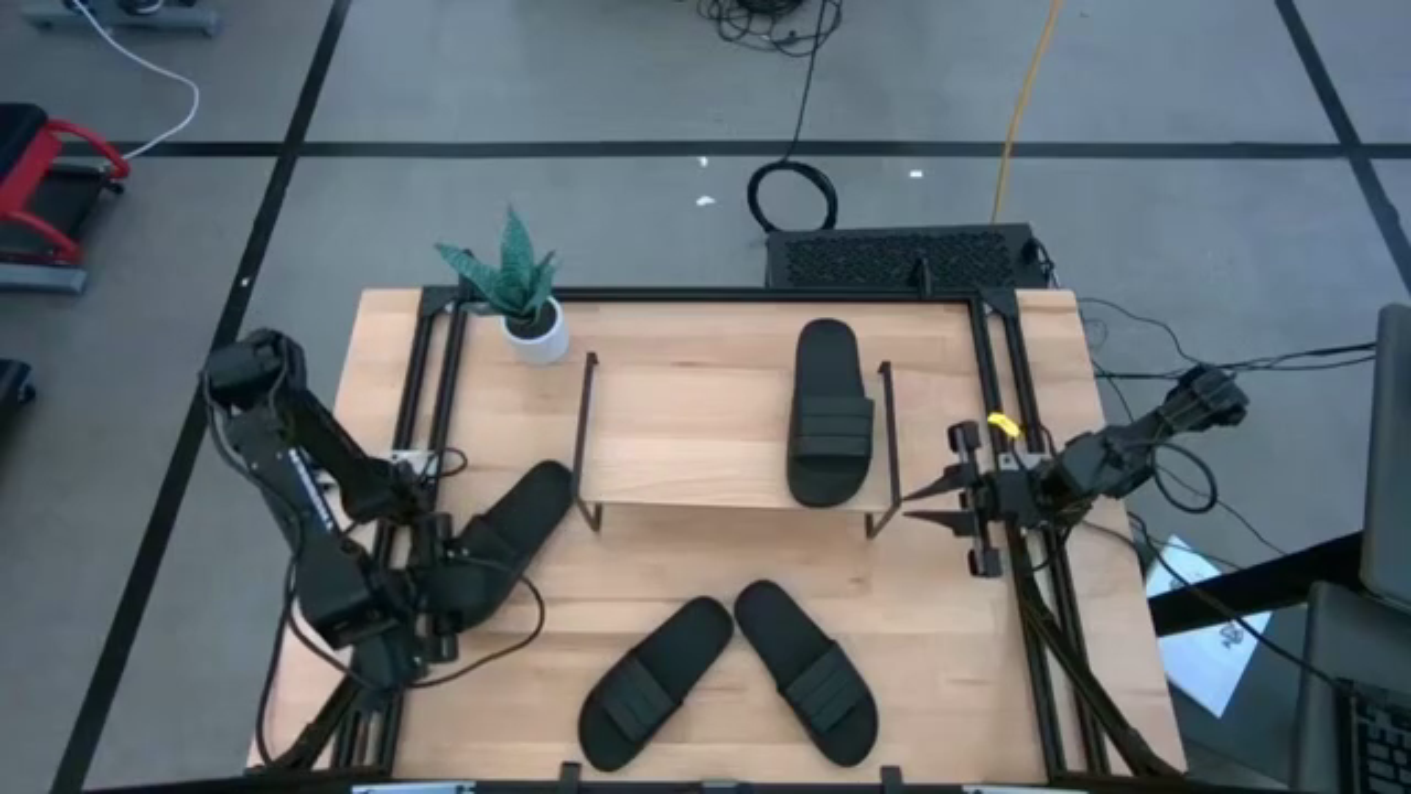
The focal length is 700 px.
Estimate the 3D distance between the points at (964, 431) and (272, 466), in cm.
72.6
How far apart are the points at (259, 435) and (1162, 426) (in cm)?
98.6
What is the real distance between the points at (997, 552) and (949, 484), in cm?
9.0
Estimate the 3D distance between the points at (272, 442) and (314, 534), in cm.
9.8
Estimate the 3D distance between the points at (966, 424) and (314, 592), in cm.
71.3
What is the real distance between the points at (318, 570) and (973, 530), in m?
0.687
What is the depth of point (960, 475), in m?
0.803
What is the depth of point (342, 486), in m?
0.871
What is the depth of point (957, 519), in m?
0.801
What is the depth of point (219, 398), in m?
0.703
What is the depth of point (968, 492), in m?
0.821
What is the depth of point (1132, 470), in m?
0.807
